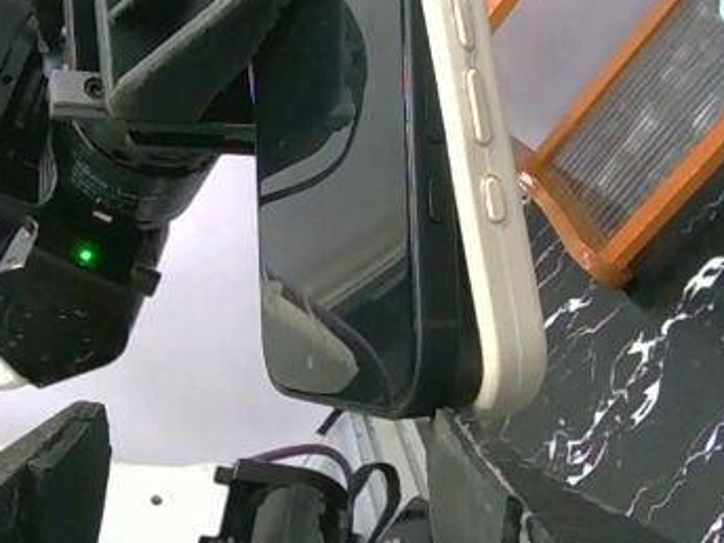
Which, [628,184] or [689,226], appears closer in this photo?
[689,226]

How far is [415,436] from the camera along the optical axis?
0.68 m

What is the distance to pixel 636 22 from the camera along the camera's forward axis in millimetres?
689

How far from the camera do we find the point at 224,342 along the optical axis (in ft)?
2.55

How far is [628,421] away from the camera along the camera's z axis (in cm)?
48.4

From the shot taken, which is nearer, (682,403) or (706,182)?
(682,403)

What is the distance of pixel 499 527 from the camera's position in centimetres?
9.3

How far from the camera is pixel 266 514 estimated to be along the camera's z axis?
0.48 meters

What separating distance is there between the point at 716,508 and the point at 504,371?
30.9 cm

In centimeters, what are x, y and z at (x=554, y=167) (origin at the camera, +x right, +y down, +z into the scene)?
(13.8, -7.4, 67.1)

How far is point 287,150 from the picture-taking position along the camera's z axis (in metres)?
0.18

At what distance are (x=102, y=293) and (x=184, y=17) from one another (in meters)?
0.15

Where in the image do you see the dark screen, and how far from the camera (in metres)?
(354, 114), 0.156 metres

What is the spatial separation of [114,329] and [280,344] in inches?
6.83

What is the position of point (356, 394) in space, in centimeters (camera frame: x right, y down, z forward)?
(-0.1, 2.2, 15.8)

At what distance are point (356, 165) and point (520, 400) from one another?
47 mm

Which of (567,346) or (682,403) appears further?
(567,346)

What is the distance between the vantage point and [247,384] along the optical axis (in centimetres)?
79.5
